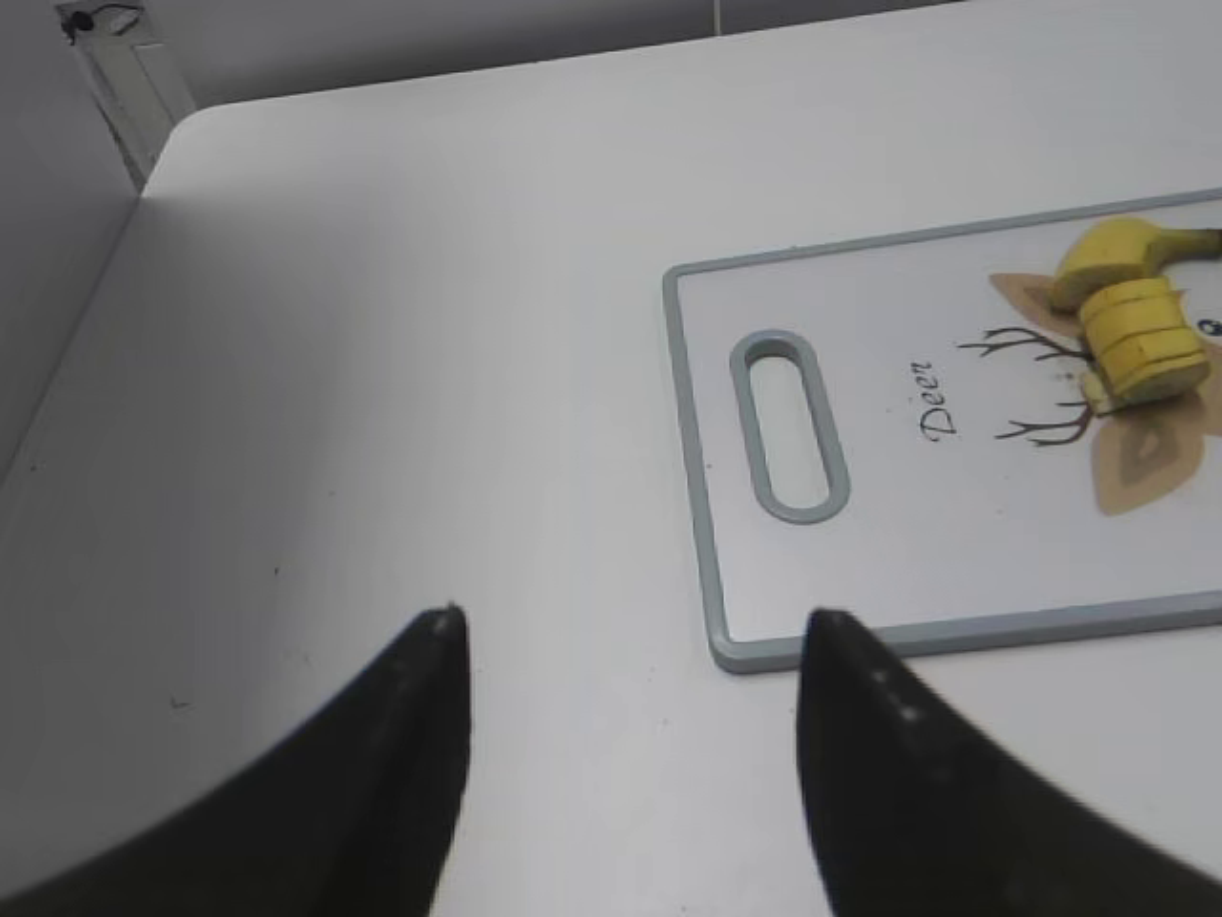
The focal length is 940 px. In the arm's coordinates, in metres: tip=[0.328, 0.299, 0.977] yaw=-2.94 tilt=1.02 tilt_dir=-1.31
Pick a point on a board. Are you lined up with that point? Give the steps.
Board: at (764, 633)
Spot straight below the gripper: below the picture
Error right in the picture ≈ 0.032 m
Error up in the picture ≈ 0.109 m
Picture right, in the arm's axes = (cos(yaw), sin(yaw)) = (cos(-2.94), sin(-2.94)) = (-0.980, -0.200)
Picture up, in the arm's axes = (-sin(yaw), cos(yaw)) = (0.200, -0.980)
Move = error right * picture right + error up * picture up = 0.032 * (-0.980, -0.200) + 0.109 * (0.200, -0.980) = (-0.010, -0.113) m
Goal = tip + move = (0.328, 0.299) + (-0.010, -0.113) = (0.318, 0.186) m
Length of the move = sqrt((-0.010)^2 + (-0.113)^2) = 0.113 m
Lined up (within 0.02 m)? 0.113 >= 0.02, so no
